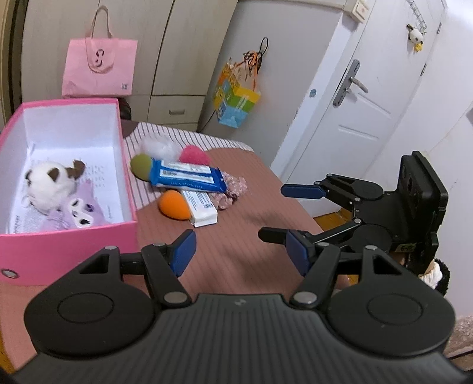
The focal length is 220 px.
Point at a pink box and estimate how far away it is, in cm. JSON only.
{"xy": [58, 131], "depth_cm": 30.8}
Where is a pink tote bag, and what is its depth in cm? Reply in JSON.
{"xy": [99, 66], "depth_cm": 67.2}
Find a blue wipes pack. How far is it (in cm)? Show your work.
Position in the image: (184, 176)
Edge pixels: (150, 172), (224, 181)
Span in pixels = √((224 − 150)² + (181 − 172)²) = 75 px
True span ≈ 12.7 cm
Depth = focal length × true span / span in pixels = 220 × 12.7 / 75 = 37.3 cm
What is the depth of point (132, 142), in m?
0.443
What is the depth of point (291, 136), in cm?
84.4
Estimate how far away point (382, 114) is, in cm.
103.5
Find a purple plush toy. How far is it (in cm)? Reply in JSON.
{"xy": [81, 211], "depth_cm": 23.0}
